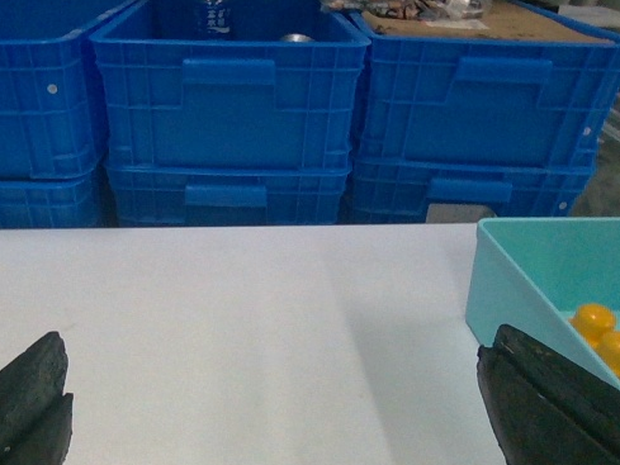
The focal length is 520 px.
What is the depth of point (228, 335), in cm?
45.4
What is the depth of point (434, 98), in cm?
61.9
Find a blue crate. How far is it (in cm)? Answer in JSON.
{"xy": [255, 101], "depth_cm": 58.9}
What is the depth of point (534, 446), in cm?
8.6
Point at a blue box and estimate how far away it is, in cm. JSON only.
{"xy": [165, 197], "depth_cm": 65.5}
